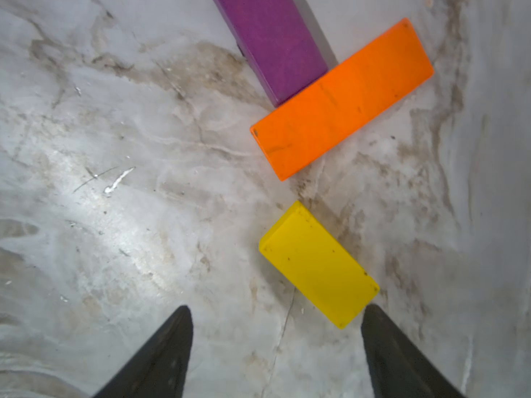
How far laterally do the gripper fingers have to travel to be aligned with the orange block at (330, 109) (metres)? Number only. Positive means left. -0.023
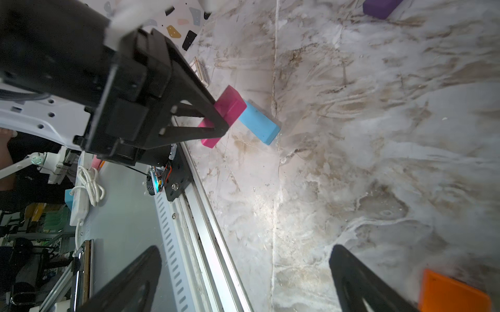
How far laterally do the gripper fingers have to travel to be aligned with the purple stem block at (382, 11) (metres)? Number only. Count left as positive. -0.151
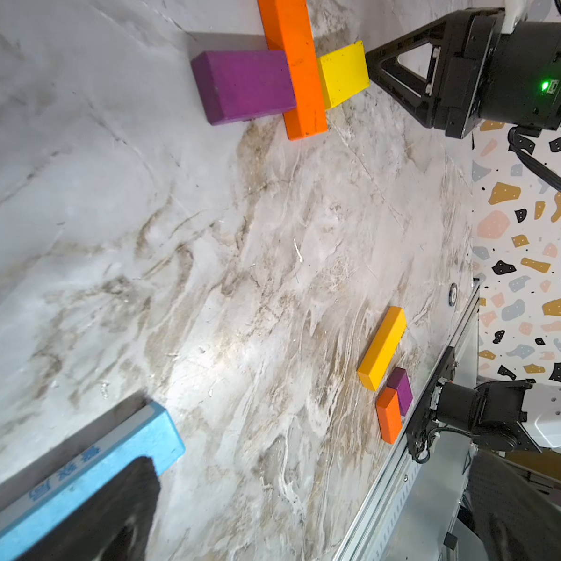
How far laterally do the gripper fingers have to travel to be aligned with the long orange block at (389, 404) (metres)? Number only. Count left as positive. -0.089
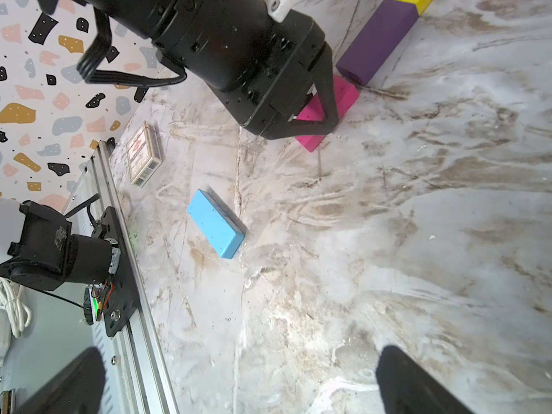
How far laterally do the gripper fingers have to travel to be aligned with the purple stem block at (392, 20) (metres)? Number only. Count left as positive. -0.117
